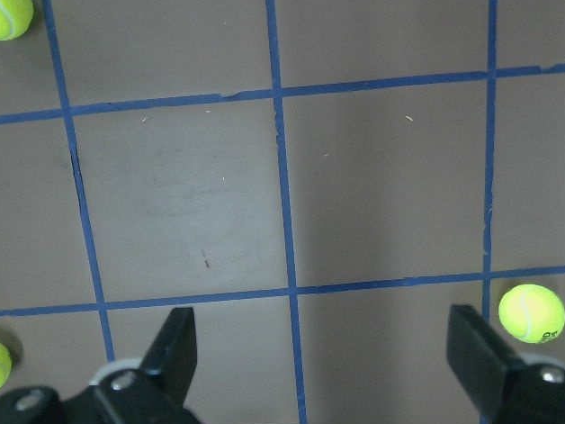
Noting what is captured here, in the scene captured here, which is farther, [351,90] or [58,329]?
[58,329]

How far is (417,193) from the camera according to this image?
1.618 feet

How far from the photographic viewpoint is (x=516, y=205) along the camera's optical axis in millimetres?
495

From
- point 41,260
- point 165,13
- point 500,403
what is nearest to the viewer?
point 500,403

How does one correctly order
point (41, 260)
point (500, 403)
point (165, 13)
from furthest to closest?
point (41, 260)
point (165, 13)
point (500, 403)

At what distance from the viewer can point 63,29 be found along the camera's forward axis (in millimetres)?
461

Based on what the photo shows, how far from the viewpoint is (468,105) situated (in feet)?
1.546

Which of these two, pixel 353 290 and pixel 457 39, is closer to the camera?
pixel 457 39

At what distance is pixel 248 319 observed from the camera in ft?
1.737

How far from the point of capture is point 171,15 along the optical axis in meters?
0.456

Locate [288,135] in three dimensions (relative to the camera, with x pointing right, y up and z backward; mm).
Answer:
(7, 87, -481)

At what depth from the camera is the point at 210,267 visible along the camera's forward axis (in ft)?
1.693

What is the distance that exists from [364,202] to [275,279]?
143 millimetres

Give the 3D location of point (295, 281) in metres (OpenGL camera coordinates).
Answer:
(0.016, -0.085, -0.518)

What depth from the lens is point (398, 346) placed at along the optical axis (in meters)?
0.534

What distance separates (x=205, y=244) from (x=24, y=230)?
8.56 inches

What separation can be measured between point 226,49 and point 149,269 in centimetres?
27.3

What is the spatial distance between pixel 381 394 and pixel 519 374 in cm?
49.3

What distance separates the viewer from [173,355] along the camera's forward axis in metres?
0.118

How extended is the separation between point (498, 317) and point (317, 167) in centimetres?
29.8

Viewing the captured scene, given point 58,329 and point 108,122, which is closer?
point 108,122

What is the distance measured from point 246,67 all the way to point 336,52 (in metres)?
0.099

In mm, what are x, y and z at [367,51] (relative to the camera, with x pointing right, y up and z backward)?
(94, 176, -461)
